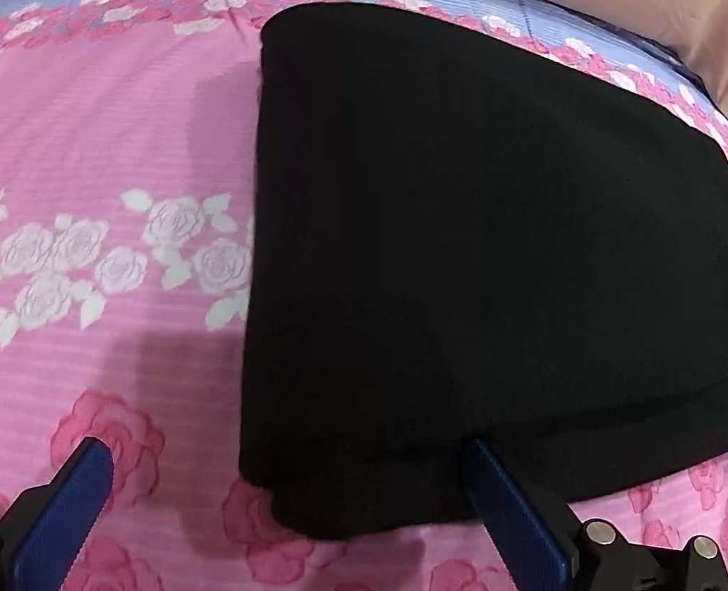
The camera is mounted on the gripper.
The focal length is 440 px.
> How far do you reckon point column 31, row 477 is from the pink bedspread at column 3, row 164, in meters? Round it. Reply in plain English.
Straight-line distance, point column 31, row 477 to the pink bedspread at column 3, row 164: 0.16 meters.
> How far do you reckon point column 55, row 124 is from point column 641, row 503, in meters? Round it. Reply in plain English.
Straight-line distance, point column 55, row 124 to point column 641, row 503: 0.33 meters.
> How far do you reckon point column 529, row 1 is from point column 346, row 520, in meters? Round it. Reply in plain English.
Straight-line distance, point column 529, row 1 to point column 346, row 520: 0.54 meters.
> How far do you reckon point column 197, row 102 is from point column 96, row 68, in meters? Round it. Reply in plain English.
Straight-line distance, point column 197, row 102 to point column 96, row 68: 0.09 meters.
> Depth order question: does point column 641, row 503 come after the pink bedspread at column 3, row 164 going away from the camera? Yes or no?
no
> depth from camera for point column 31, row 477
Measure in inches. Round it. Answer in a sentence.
In camera coordinates, point column 31, row 477 has a depth of 4 inches.
